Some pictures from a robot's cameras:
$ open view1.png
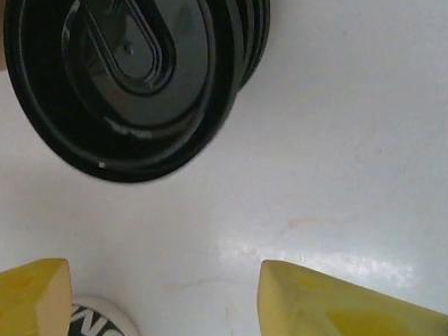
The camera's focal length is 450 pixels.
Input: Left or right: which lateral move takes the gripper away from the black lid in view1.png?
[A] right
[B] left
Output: [A] right
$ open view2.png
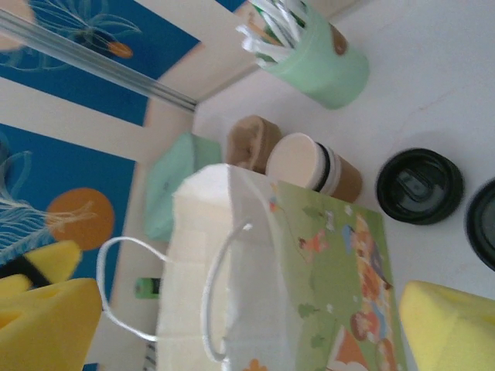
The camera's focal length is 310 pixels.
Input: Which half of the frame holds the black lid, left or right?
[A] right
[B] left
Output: [A] right
